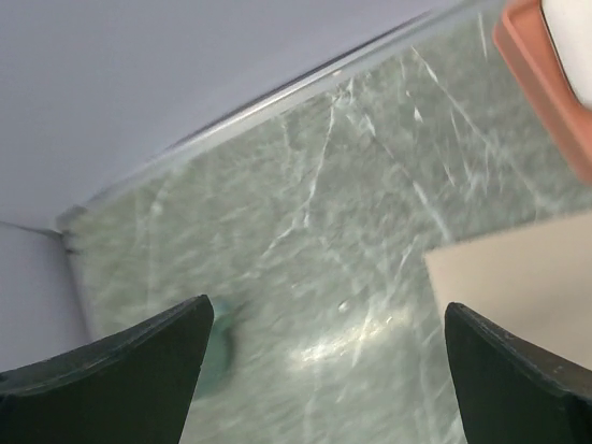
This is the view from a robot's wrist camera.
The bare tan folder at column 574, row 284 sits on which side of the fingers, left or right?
right
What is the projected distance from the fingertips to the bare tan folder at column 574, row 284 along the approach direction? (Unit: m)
0.189
